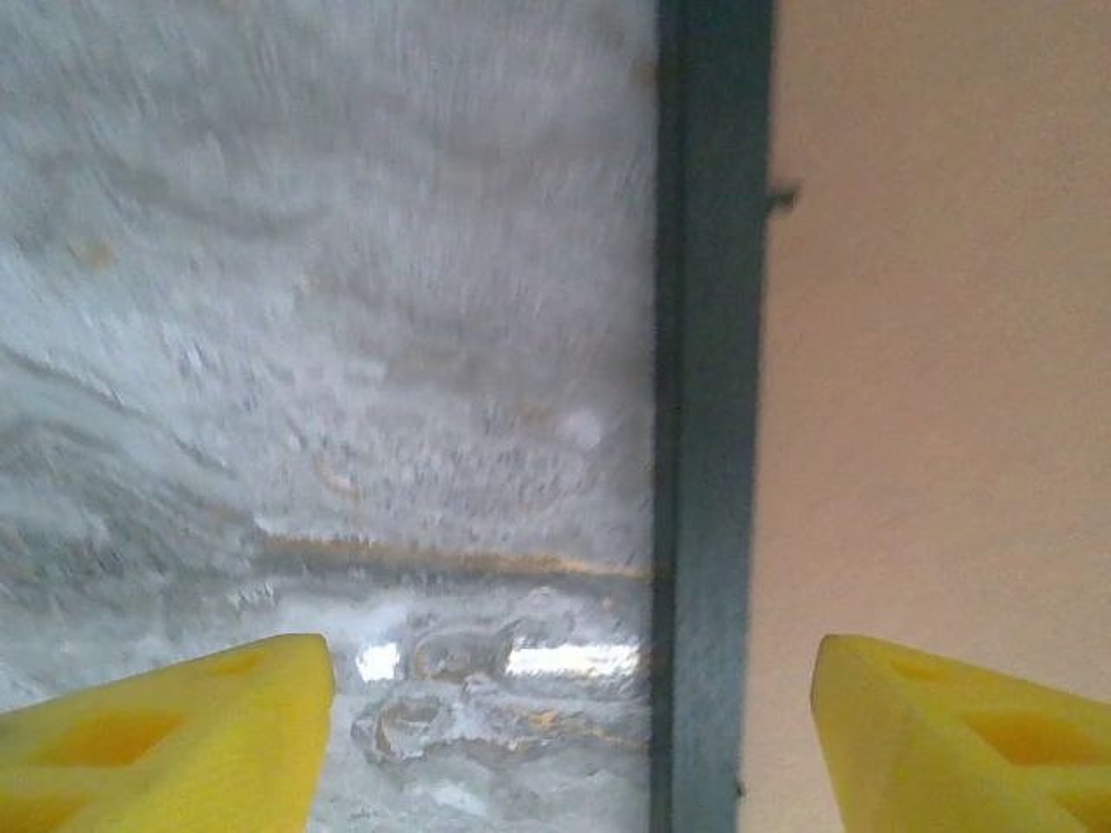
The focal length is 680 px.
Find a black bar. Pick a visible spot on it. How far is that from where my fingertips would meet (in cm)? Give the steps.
Where the fingertips would meet: at (573, 673), depth ~ 9.3 cm
Black bar: at (716, 42), depth ~ 14.2 cm
Forward = object depth - fingertip depth = 14.2 - 9.3 = 4.9 cm
Right of the fingertips ~ 3.1 cm
Down from the fingertips ~ -11.4 cm
Distance = sqrt(forward**2 + right**2 + down**2) = sqrt(4.9**2 + 3.1**2 + (-11.4)**2) = 12.8 cm
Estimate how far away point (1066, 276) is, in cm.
16.6
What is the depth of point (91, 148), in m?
0.15
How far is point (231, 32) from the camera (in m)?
0.14
